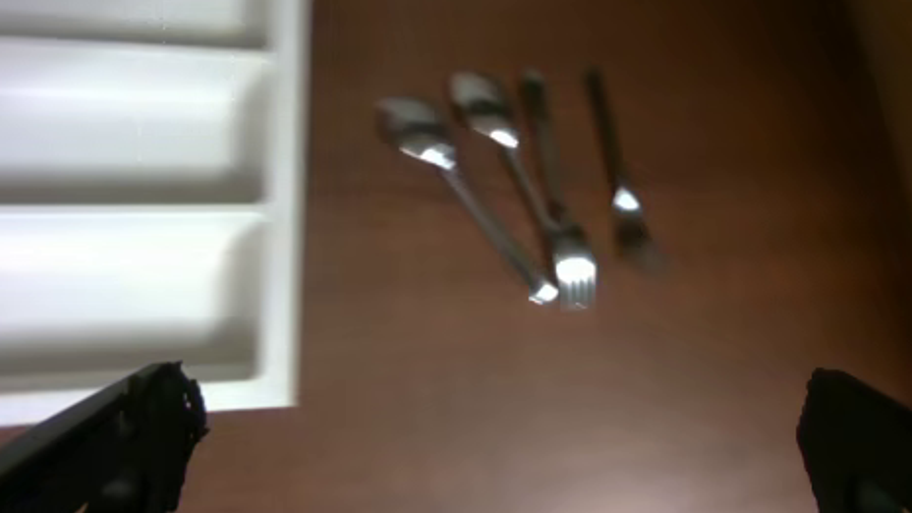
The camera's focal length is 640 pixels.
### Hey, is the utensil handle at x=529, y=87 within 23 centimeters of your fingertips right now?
No.

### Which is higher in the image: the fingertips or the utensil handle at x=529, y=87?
In the image, the utensil handle at x=529, y=87 appears higher than the fingertips.

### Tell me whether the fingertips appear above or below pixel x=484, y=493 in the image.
The fingertips appear above pixel x=484, y=493 in the image.

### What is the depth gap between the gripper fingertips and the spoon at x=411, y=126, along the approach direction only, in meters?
Approx. 0.368 meters.

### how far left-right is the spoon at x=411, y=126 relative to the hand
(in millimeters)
About 61 millimeters left, I think.

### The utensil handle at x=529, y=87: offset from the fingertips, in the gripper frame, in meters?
It's 0.027 meters right, 0.084 meters down and 0.416 meters forward in the gripper's frame.

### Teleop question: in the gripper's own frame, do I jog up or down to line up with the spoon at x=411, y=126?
To aim directly at the spoon at x=411, y=126, the end effector must shift, in its own frame, down.

